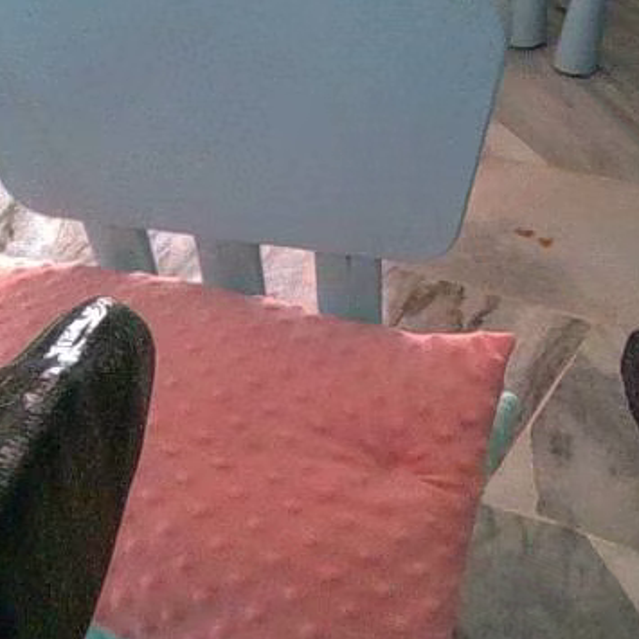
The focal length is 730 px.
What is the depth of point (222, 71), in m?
0.423
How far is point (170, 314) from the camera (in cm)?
46.9
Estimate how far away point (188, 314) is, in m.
0.469
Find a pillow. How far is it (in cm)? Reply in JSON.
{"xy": [278, 476], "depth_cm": 38.6}
